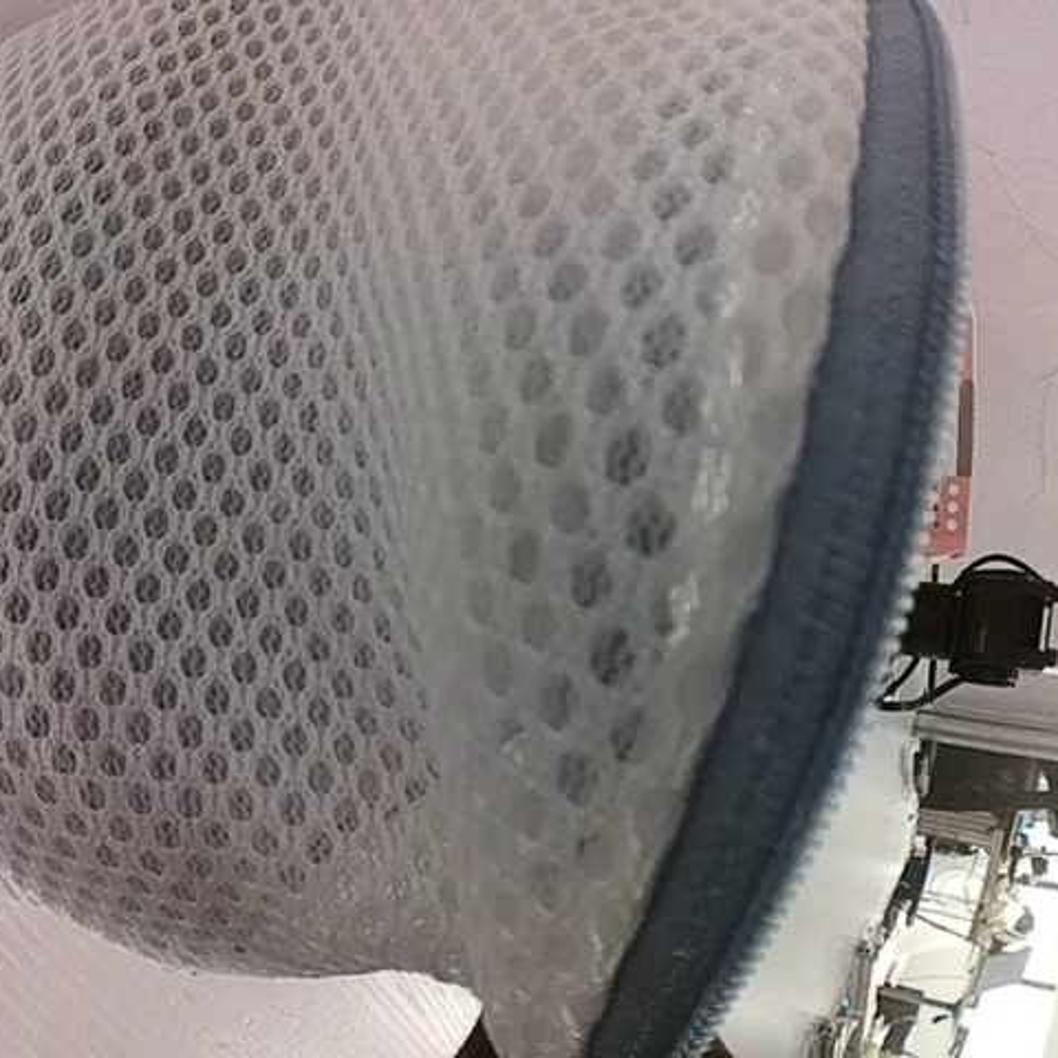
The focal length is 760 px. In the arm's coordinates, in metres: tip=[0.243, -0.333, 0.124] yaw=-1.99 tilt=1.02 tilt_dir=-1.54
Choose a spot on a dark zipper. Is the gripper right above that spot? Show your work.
Dark zipper: at (823, 633)
Spot straight below the gripper: (187, 717)
Gap right in the picture ≈ -0.015 m (measured in the arm's xy plane; from this camera angle, the point appears right of the landing spot)
Gap up in the picture ≈ 0.045 m
Picture right, in the arm's axes = (cos(yaw), sin(yaw)) = (cos(-1.99), sin(-1.99)) = (-0.407, -0.913)
Picture up, in the arm's axes = (-sin(yaw), cos(yaw)) = (0.913, -0.407)
Move = gap right × picture right + gap up × picture up = -0.015 × (-0.407, -0.913) + 0.045 × (0.913, -0.407) = (0.047, -0.005) m
New position = tip + move = (0.243, -0.333) + (0.047, -0.005) = (0.290, -0.338) m
Length of the move = √(0.047² + (-0.005)²) = 0.047 m
Lined up (within 0.02 m)? 0.047 ≥ 0.02, so no
